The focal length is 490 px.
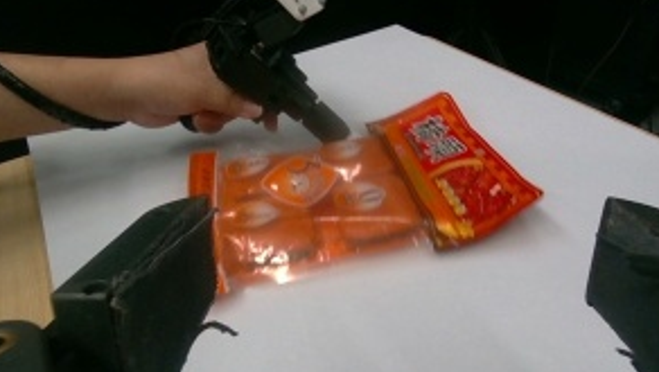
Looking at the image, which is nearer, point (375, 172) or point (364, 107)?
point (375, 172)

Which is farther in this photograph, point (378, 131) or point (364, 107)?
point (364, 107)

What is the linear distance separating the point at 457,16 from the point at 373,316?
1479 mm

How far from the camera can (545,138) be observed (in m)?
0.447

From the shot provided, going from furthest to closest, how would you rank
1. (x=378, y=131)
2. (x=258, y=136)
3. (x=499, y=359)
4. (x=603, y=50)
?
(x=603, y=50)
(x=258, y=136)
(x=378, y=131)
(x=499, y=359)

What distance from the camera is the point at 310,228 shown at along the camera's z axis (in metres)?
0.362

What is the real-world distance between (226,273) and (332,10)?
1196 mm

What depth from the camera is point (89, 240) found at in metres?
0.393

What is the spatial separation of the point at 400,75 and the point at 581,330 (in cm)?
37.6

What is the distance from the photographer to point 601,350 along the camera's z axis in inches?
10.61

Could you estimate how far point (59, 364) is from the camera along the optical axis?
0.215 ft

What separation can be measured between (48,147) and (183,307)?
0.512m

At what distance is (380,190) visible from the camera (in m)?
0.384

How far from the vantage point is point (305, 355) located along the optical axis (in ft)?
0.946

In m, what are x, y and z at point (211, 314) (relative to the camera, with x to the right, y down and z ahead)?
(-0.077, 0.084, 0.321)

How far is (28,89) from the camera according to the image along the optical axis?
391 millimetres

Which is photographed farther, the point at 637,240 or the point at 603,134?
the point at 603,134

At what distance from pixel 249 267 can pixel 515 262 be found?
186 millimetres

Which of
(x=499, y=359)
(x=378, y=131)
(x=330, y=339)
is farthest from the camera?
(x=378, y=131)

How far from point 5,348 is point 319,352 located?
0.244 m

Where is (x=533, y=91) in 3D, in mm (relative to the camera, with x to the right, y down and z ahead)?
(222, -103, 525)

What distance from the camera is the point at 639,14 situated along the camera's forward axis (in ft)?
4.426

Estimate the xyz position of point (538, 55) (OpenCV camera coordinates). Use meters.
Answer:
(0.640, -0.400, 1.481)
